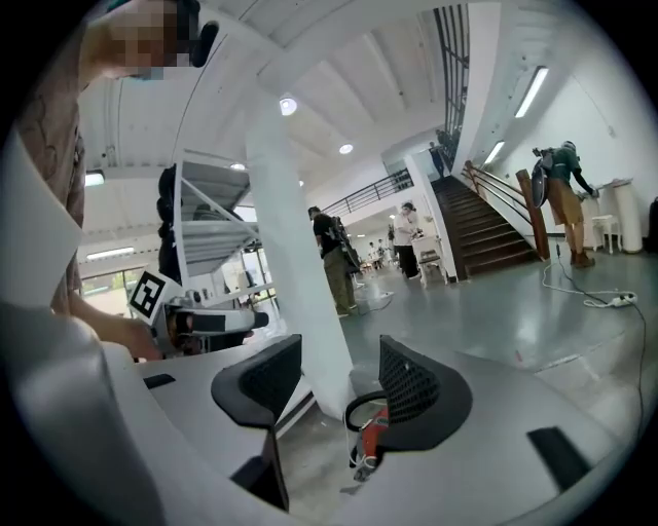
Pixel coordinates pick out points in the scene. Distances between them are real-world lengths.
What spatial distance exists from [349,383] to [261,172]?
1443 mm

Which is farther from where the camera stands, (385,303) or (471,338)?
(385,303)

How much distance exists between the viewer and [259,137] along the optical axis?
0.774 meters

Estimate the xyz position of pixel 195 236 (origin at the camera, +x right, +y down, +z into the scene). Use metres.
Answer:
(-0.850, -0.156, 0.747)

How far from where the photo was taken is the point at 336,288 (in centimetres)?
210.4

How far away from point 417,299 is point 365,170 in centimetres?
653.0

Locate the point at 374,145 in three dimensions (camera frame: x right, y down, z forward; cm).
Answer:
(163.6, -494.6, 553.7)

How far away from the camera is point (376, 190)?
620.4 cm

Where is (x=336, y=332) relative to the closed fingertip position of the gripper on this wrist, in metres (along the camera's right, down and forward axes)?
(0.012, 0.379, 0.800)

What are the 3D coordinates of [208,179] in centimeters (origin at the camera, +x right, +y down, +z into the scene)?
(-87.0, -56.7, 80.5)

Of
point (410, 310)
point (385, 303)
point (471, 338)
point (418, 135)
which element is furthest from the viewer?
point (418, 135)

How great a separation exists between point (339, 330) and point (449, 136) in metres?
5.945

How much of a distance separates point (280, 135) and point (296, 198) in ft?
1.637

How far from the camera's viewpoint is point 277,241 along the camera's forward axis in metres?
0.773

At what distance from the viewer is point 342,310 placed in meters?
2.076

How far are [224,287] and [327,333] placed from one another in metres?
5.306

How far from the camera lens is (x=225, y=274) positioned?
16.170 feet

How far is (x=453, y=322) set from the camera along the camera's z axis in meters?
1.047

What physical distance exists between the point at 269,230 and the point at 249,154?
0.588 meters

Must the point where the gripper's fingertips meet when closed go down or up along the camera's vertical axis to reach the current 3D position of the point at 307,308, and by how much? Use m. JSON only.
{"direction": "down", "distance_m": 0.189}

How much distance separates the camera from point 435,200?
189.5 cm

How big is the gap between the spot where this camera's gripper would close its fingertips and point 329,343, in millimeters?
848

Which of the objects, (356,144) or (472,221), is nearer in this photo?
(472,221)

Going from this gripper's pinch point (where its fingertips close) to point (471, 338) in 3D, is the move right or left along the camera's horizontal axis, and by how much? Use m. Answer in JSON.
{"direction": "right", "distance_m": 0.910}

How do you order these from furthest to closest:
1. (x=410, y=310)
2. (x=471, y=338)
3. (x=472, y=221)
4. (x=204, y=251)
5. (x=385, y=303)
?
(x=472, y=221) > (x=385, y=303) > (x=410, y=310) > (x=204, y=251) > (x=471, y=338)

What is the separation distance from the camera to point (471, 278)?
1757mm

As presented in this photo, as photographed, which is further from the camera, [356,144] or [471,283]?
[356,144]
